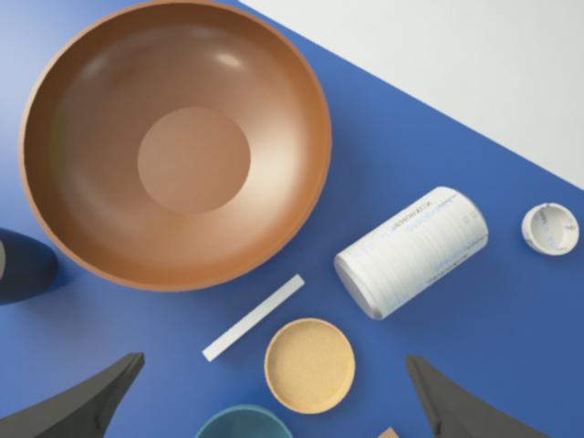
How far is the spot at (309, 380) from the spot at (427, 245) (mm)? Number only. 162
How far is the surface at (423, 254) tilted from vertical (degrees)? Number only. 83
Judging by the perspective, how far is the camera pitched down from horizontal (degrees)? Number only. 80
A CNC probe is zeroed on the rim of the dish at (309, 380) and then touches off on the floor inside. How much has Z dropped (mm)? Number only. 11
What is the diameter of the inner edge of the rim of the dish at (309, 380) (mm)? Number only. 76
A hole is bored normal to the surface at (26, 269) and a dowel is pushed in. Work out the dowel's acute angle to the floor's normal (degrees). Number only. 88
